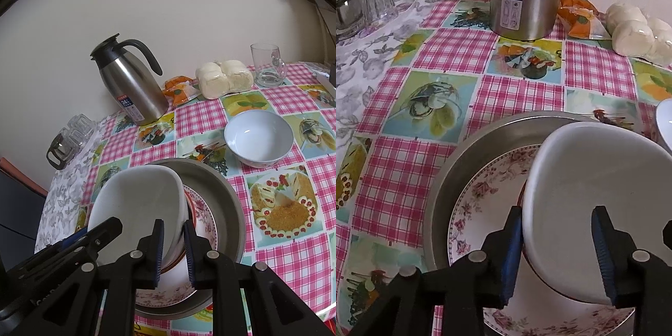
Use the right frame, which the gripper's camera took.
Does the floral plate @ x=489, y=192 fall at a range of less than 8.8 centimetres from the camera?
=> No
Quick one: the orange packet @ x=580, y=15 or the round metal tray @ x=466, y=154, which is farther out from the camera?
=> The orange packet
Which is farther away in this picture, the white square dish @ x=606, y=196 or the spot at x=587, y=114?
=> The spot at x=587, y=114
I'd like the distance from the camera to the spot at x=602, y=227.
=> 9.2 centimetres
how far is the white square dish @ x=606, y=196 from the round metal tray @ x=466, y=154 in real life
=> 12.2 centimetres
